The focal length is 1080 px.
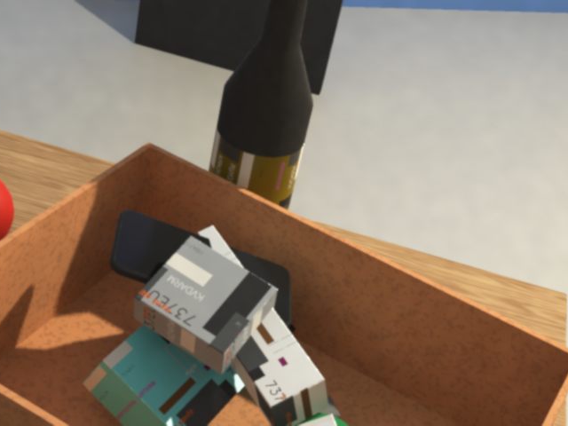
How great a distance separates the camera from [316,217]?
2716mm

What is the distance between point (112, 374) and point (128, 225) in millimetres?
116

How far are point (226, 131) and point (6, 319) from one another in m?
0.230

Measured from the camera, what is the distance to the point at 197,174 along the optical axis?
91.1cm

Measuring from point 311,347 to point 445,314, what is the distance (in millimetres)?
138

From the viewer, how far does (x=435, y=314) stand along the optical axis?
853mm

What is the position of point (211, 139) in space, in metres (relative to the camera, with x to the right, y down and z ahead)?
(-0.195, -0.197, 2.916)

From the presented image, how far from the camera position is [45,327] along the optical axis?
2.922 feet

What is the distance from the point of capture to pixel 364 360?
911 millimetres

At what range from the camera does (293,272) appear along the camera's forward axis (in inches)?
35.69

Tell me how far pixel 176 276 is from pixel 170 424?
106 millimetres

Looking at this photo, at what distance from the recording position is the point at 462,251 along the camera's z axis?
8.924 ft

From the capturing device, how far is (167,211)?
0.947 meters

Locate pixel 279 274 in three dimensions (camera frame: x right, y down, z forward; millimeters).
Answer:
(-4, 49, 864)

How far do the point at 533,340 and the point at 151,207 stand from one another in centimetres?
35.0

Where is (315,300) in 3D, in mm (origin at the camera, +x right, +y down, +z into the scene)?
(26, 73, 908)

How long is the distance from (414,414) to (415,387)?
2.2 centimetres

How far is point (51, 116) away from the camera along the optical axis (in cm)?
285.6
